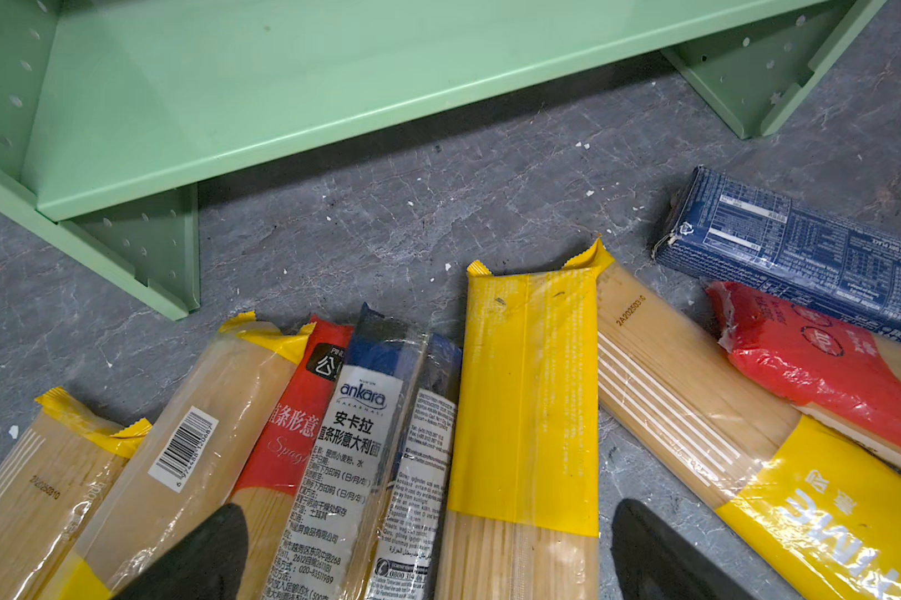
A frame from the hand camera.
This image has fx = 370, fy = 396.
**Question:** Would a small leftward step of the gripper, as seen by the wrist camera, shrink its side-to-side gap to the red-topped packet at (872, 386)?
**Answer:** no

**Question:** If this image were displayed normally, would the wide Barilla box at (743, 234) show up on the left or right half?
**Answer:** right

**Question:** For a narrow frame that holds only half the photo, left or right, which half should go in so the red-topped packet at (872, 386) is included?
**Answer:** right

